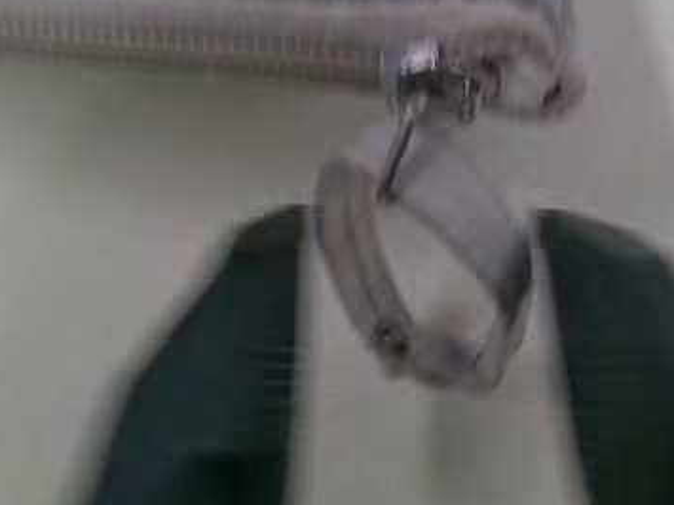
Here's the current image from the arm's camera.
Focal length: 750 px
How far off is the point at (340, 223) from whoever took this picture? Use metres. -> roughly 0.093 metres
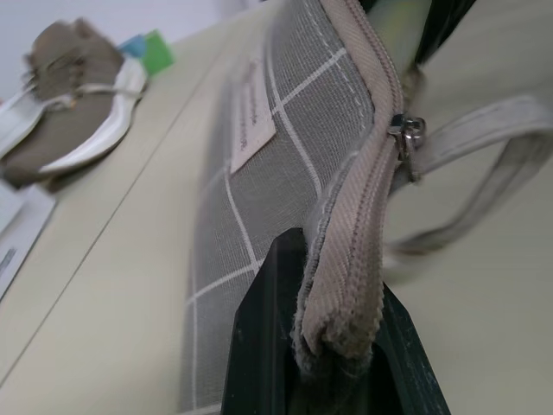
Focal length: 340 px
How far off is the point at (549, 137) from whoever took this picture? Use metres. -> roughly 0.064 metres
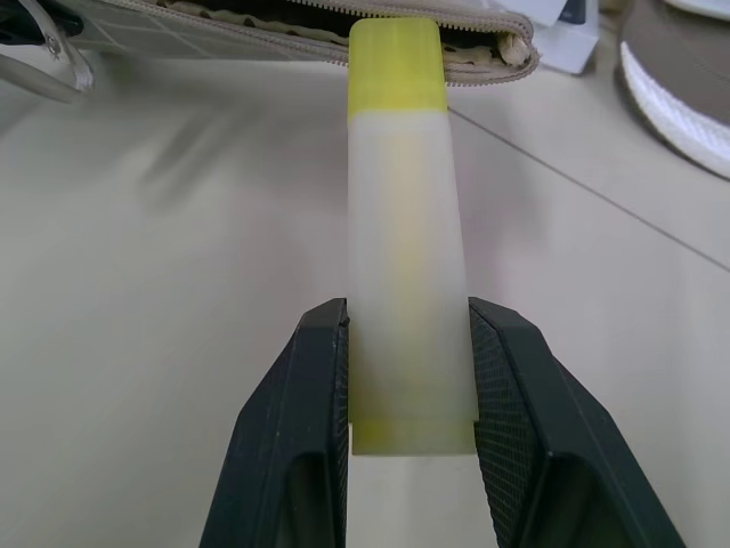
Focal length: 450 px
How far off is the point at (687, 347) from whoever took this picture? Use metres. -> roughly 0.193 metres
